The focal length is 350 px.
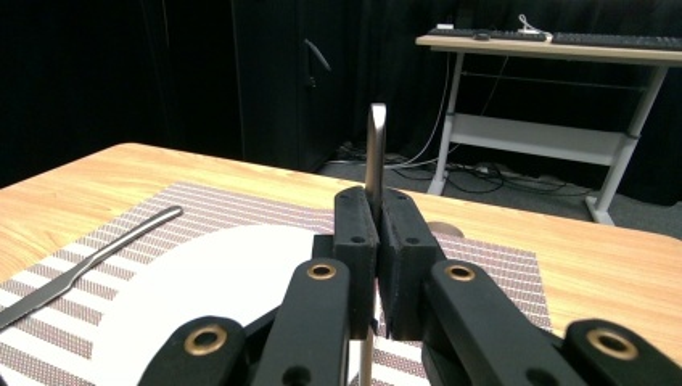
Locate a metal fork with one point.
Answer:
(375,151)

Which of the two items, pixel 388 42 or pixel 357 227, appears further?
pixel 388 42

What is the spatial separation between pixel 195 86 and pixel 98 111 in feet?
1.144

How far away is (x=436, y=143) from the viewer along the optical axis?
1.952 m

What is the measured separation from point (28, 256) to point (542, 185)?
2011mm

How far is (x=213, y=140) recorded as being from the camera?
149.0 cm

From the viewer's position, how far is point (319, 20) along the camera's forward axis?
150.7 centimetres

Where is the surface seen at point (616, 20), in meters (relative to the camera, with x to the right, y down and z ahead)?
(1.155, -0.722, 1.451)

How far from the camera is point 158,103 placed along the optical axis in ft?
4.459

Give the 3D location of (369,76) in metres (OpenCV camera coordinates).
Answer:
(0.165, -0.668, 2.004)

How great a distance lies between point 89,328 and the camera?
263mm

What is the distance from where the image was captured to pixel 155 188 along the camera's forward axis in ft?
1.514

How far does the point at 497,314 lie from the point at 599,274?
344 millimetres

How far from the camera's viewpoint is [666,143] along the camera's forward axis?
1570mm

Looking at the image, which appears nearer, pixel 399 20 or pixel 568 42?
pixel 568 42

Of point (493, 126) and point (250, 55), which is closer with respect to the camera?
point (250, 55)

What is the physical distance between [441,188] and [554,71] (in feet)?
2.396

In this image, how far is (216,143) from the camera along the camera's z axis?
1491 mm
